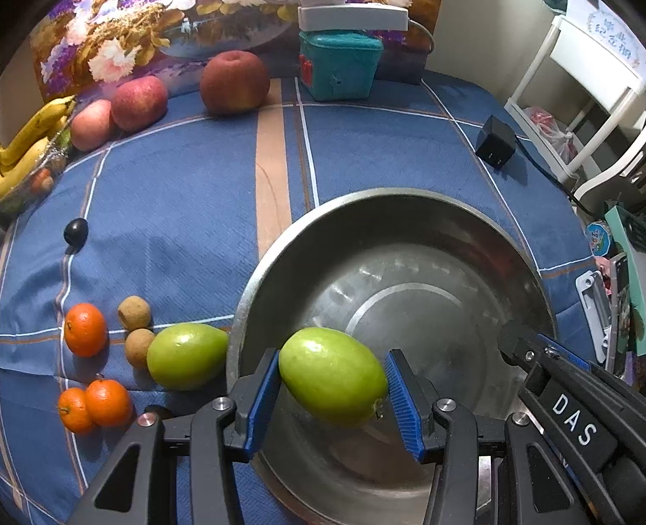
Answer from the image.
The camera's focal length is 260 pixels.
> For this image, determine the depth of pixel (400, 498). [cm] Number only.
11.1
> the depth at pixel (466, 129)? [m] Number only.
0.278
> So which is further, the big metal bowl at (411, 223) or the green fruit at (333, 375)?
big metal bowl
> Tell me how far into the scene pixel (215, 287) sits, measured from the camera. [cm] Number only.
16.4
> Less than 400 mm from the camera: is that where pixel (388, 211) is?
yes
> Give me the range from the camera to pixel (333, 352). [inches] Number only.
3.8
